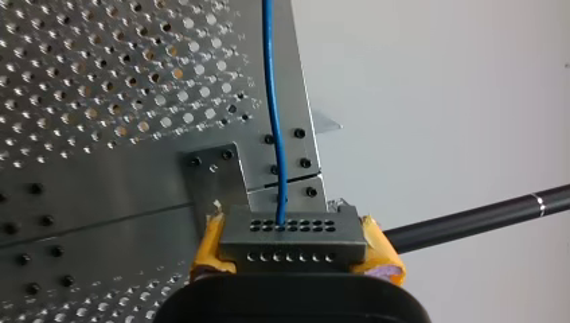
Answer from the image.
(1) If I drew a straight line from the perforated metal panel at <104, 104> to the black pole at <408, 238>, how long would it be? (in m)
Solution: 0.346 meters
